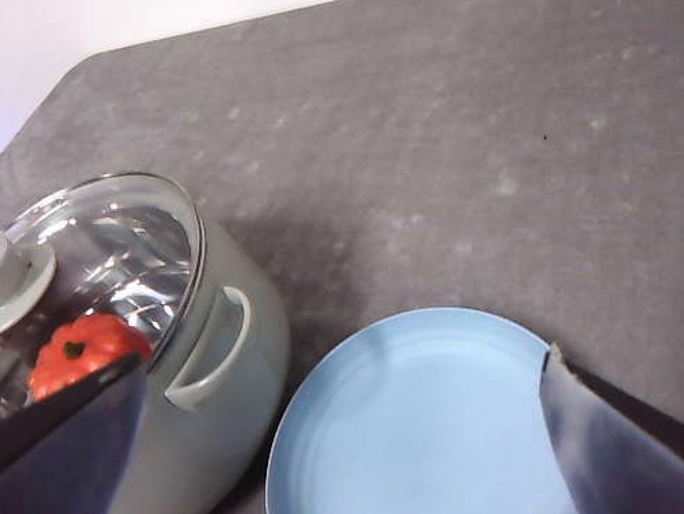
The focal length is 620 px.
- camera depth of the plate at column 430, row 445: 386mm.
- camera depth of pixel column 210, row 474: 376mm.
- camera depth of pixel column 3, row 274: 355mm.
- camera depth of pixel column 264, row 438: 409mm.
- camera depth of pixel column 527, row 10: 614mm.
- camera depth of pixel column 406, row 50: 659mm.
